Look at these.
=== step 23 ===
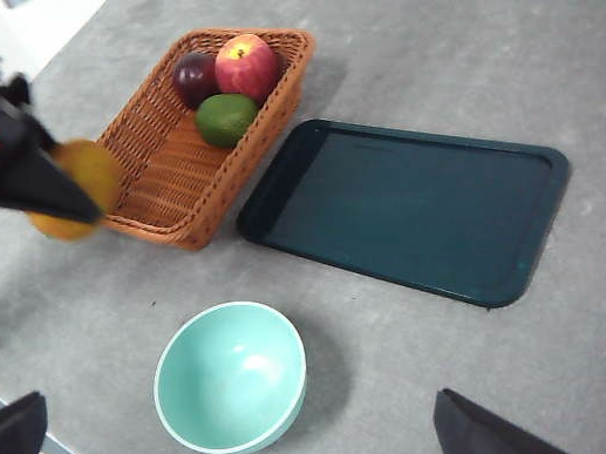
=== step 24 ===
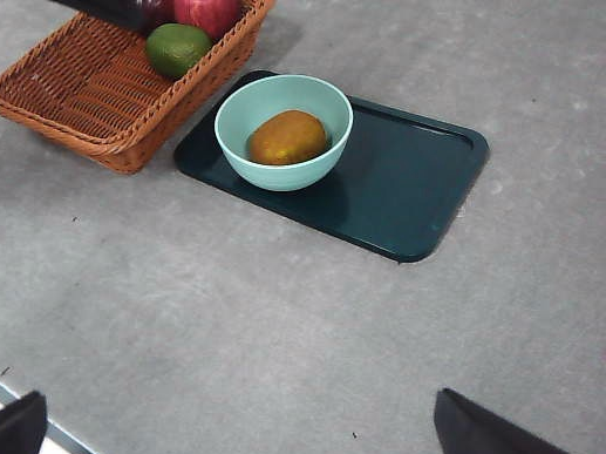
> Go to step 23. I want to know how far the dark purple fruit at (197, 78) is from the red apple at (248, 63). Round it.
7 centimetres
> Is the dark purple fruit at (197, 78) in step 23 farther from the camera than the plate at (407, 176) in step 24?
Yes
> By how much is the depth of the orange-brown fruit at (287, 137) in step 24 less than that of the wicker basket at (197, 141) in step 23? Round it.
15 centimetres
